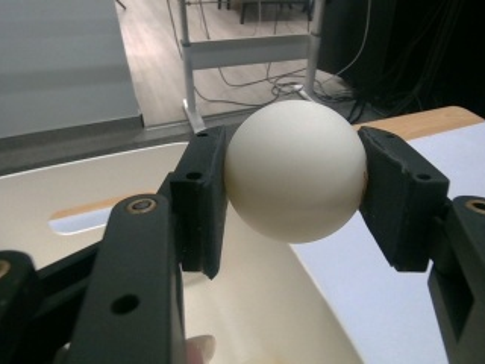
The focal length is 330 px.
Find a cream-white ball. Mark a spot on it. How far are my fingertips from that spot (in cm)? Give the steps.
Where the fingertips would meet: pixel (285, 167), depth ≈ 10.8 cm
Cream-white ball: pixel (294, 170), depth ≈ 9.5 cm
Forward = object depth − fingertip depth = 9.5 − 10.8 = -1.3 cm
Right of the fingertips ≈ 0.2 cm
Down from the fingertips ≈ 0.1 cm
Total distance = √(forward² + right² + down²) = √((-1.3)² + 0.2² + 0.1²) = 1.3 cm
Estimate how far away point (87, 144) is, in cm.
172.6
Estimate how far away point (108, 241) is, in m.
0.064
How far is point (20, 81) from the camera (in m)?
1.529
